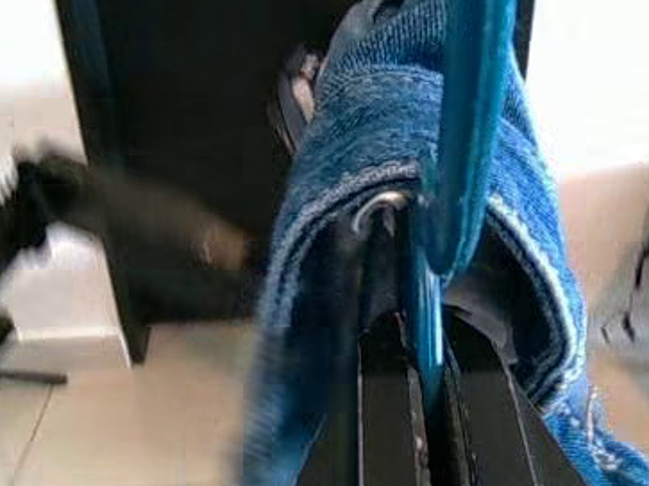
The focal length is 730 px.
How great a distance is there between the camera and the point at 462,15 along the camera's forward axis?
0.205 ft

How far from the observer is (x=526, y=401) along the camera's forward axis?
8.1 cm

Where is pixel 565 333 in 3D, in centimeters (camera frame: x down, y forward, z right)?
(1.3, 10.4, 3.5)

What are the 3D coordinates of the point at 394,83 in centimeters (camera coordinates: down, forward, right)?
(-2.8, 12.6, 1.2)

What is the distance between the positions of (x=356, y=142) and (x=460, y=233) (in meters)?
0.035

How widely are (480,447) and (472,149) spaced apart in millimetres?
30

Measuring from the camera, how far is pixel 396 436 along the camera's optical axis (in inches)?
2.89

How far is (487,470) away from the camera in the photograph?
0.233 feet

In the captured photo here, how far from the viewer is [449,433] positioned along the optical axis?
0.250 ft

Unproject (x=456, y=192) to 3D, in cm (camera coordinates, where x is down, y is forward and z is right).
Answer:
(-0.5, 7.5, 1.4)

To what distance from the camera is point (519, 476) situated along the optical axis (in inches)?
2.79

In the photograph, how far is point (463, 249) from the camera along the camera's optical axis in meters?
0.081

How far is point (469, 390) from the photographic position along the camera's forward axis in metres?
0.079

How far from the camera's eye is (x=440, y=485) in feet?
0.246

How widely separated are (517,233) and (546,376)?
0.023 m
